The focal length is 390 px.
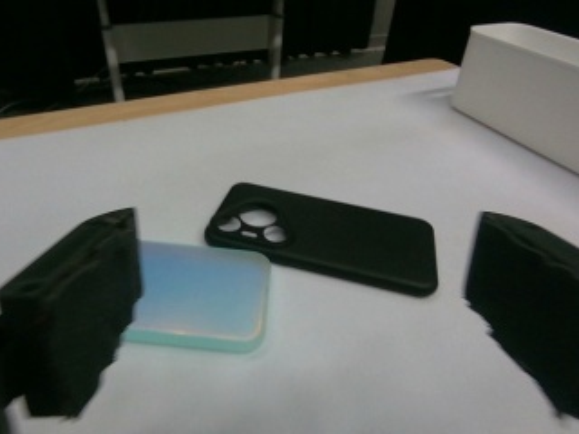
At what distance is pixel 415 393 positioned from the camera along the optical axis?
0.212m

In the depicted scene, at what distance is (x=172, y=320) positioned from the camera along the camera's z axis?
22.1 cm

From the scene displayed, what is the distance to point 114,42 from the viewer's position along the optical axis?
1537 millimetres

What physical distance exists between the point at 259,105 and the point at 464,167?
0.241 meters

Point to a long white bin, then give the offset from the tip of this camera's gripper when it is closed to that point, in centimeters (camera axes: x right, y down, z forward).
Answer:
[556, 100], offset (26.2, -12.4, 29.0)

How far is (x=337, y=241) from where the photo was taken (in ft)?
0.931

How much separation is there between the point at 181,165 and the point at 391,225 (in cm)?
19.4

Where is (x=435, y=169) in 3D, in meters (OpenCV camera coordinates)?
(0.144, -0.047, 0.397)

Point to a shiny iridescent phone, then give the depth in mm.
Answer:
[201, 295], 236 mm

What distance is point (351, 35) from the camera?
2564mm

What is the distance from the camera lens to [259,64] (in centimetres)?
232.3

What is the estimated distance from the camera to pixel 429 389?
215mm

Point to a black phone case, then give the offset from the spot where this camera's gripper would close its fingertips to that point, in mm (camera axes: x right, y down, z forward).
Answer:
(328, 237), offset (25, 7, 172)

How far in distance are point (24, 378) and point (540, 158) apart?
0.492 metres

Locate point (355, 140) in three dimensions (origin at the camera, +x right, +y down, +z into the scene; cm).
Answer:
(7.1, -8.3, 43.0)

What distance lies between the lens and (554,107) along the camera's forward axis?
0.407 meters

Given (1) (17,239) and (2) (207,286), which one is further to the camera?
(1) (17,239)

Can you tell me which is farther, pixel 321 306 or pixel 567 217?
pixel 567 217

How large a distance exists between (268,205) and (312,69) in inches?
89.86

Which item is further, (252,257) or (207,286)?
(252,257)
